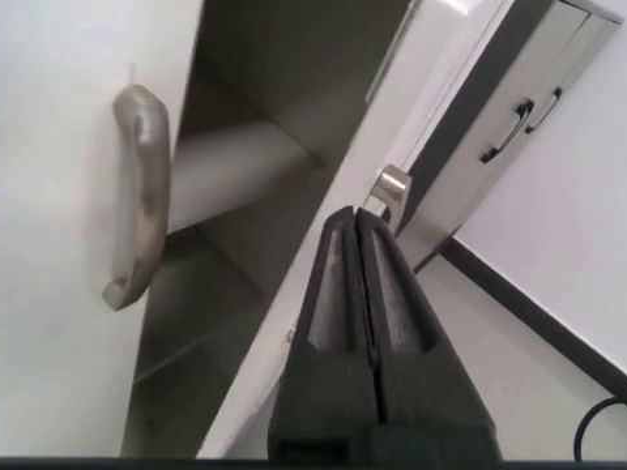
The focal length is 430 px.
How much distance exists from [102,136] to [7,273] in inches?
1.73

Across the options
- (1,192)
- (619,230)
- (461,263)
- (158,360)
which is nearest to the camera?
(1,192)

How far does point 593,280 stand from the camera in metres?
1.00

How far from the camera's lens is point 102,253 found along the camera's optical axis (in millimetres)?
138

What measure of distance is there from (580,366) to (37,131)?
1.30 m

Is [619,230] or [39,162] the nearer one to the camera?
[39,162]

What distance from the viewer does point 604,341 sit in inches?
40.74

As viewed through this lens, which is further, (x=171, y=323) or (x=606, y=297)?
(x=606, y=297)

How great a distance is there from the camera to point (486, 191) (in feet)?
3.40

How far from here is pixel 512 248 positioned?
110.6 cm

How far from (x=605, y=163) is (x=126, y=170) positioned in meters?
1.05

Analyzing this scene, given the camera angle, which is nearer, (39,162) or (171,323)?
(39,162)

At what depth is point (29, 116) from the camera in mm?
96

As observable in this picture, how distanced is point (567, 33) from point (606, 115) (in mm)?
437

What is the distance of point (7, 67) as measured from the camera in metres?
0.09

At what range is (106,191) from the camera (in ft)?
0.41

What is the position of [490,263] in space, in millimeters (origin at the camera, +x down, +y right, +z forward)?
(76, 483, 1159)

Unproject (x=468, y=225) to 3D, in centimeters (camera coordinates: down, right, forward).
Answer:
(-2.8, 42.3, 116.3)

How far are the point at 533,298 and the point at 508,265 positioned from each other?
0.348ft

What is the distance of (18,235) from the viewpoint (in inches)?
4.27

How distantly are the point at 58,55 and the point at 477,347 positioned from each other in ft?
3.76

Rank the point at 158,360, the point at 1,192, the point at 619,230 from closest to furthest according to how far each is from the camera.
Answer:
the point at 1,192 < the point at 158,360 < the point at 619,230

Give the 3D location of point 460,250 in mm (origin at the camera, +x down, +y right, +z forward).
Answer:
(42, 417, 1208)
